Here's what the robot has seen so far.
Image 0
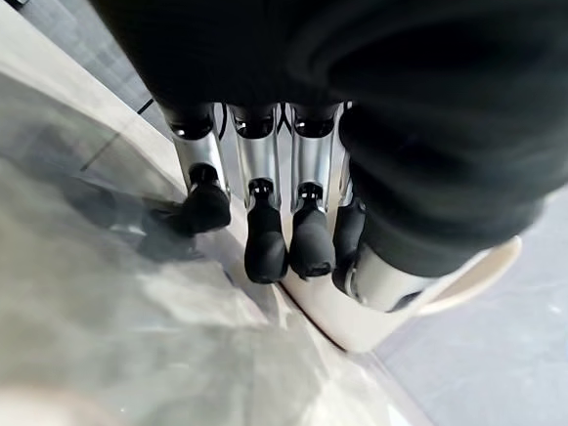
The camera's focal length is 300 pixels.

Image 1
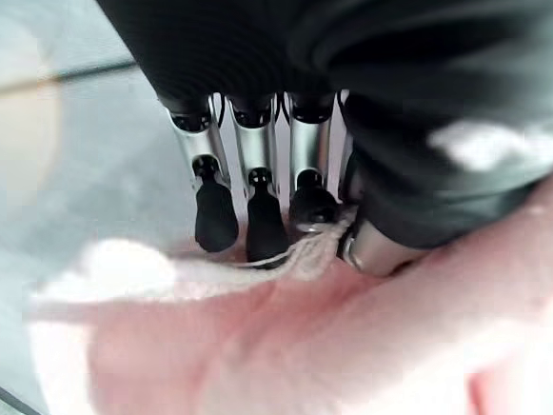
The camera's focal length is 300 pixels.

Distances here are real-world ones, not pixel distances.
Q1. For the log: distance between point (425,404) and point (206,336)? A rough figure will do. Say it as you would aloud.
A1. Eighty-three millimetres.

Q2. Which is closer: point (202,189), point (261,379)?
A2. Point (261,379).

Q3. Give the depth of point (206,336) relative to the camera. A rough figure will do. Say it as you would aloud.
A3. One hundred twenty millimetres.

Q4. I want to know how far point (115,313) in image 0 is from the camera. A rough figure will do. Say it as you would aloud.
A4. Sixty-eight millimetres.

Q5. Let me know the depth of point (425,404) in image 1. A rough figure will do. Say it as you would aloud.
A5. Seventy millimetres.

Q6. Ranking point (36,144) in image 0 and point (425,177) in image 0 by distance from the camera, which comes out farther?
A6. Point (36,144) in image 0.

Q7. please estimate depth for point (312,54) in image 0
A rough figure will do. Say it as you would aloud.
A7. Fifty-nine millimetres.

